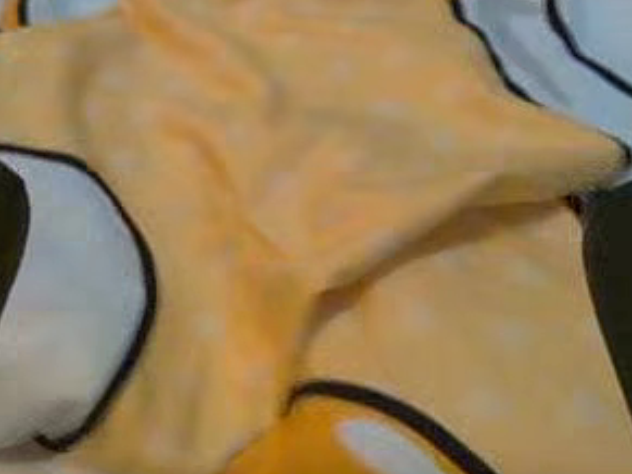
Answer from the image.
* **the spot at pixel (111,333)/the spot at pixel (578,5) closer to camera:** the spot at pixel (111,333)
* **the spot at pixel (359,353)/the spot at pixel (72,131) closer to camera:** the spot at pixel (359,353)
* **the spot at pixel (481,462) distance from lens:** 10.4 in
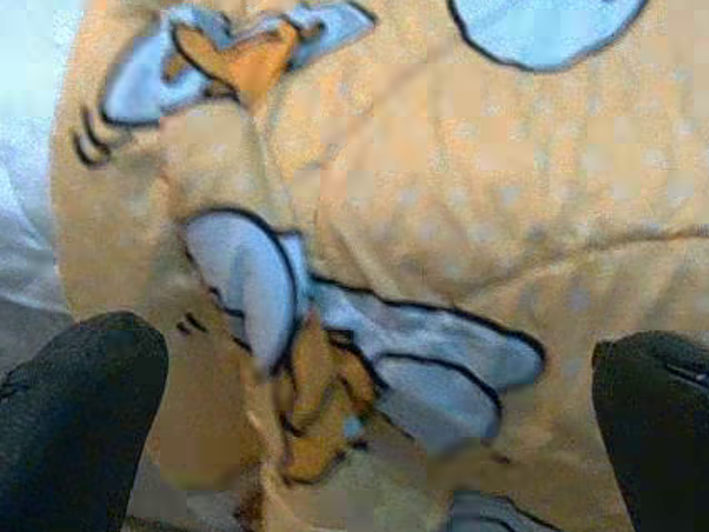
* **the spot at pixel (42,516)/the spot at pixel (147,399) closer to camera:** the spot at pixel (42,516)
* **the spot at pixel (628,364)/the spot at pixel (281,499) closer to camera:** the spot at pixel (628,364)
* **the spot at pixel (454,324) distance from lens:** 16.2 in
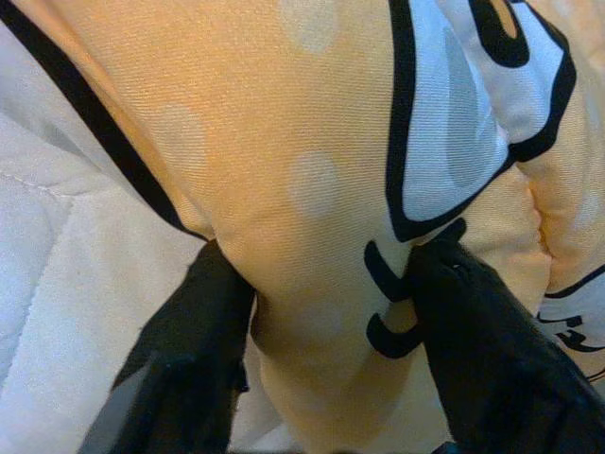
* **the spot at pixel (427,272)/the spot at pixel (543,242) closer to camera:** the spot at pixel (427,272)
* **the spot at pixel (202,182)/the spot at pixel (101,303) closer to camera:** the spot at pixel (202,182)
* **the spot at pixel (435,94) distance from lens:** 2.9 in
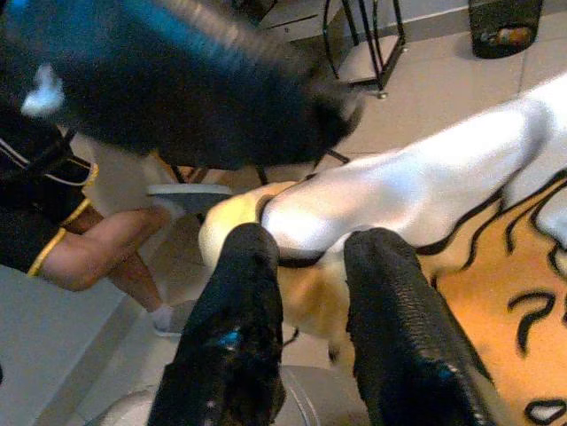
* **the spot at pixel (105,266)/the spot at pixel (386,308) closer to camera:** the spot at pixel (386,308)
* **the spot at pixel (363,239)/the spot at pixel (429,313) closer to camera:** the spot at pixel (429,313)
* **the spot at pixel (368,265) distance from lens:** 3.2 in
